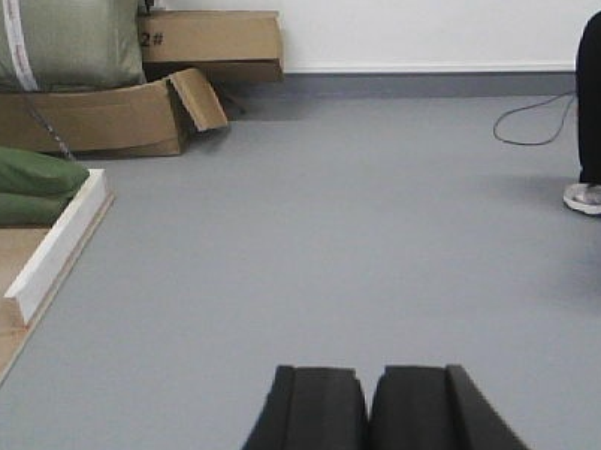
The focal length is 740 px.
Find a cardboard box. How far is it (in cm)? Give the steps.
Location: (230, 45)
Edge pixels: (210, 11), (210, 79)
Size in the image = 79 - 11 = 68 px
Physical size ~ 23.8 cm
Depth = focal length * physical size / size in the image = 740 * 23.8 / 68 = 259.0 cm
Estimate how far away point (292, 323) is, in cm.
165.2
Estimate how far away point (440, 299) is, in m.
1.73
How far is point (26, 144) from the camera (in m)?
2.42
